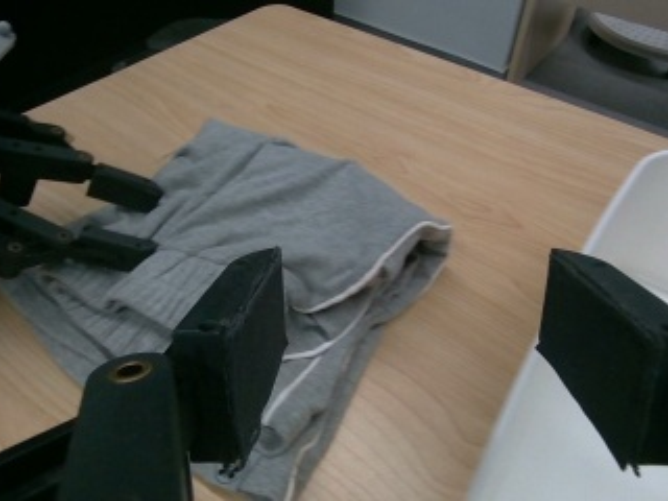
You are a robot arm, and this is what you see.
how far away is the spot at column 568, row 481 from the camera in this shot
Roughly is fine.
Close to 21 centimetres.
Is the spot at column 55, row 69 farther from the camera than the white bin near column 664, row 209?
yep
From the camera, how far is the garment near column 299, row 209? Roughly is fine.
I'd estimate 29 centimetres.
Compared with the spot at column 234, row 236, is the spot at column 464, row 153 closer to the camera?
nope
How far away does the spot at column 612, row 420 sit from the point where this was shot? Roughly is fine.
Roughly 7 centimetres.
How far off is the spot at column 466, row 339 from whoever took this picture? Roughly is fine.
Maybe 26 centimetres.
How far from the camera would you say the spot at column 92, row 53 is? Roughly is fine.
That's 106 centimetres.
